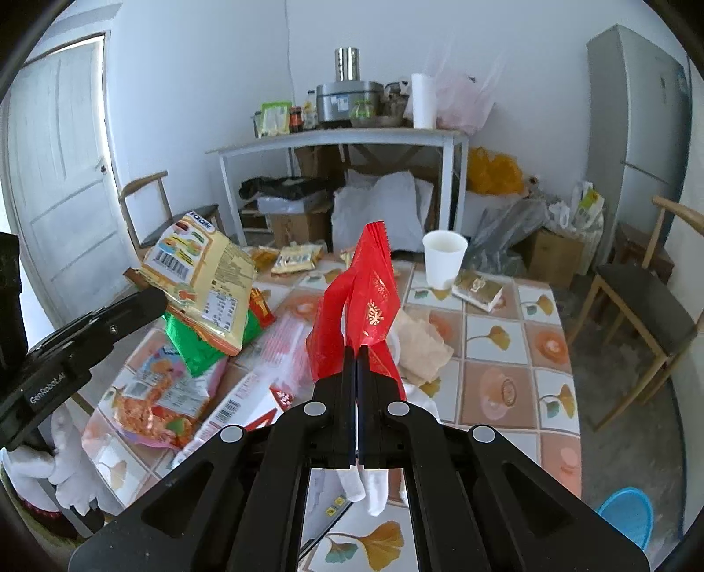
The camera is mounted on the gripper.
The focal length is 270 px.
Q1. The spot at (210, 160) — depth?
(A) 70.6cm (B) 154.0cm (C) 32.4cm (D) 14.9cm
A1. B

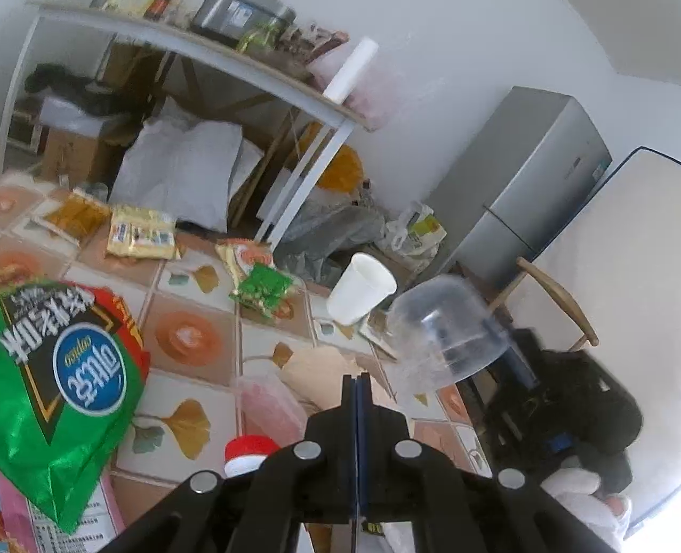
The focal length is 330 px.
Q2. The spot at (429, 54) — depth?
(A) 169.0cm (B) 78.3cm
A2. A

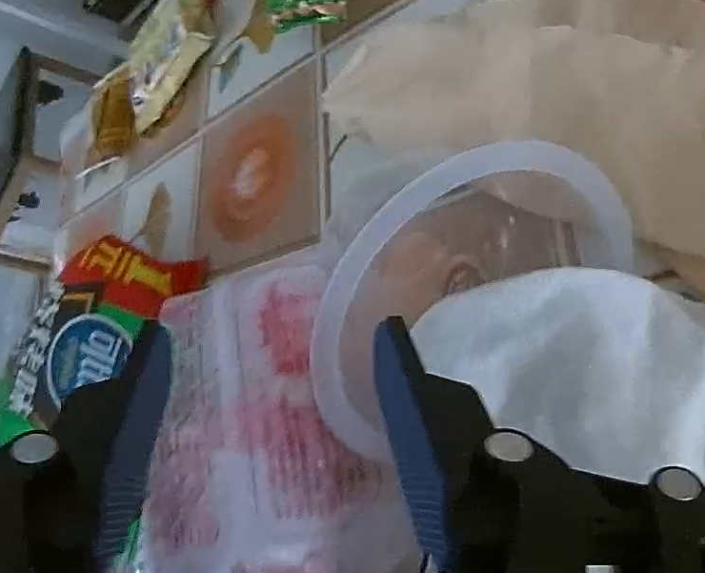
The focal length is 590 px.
Q3. The spot at (459, 56) — depth?
(A) 4.2cm (B) 6.4cm (C) 9.8cm (D) 15.1cm
A3. D

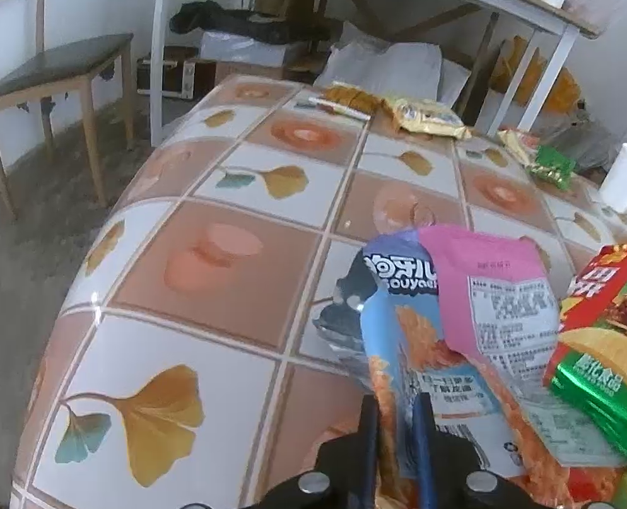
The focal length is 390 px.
Q4. The spot at (338, 450) — depth?
(A) 4.7cm (B) 15.6cm (C) 8.5cm (D) 2.6cm
A4. C

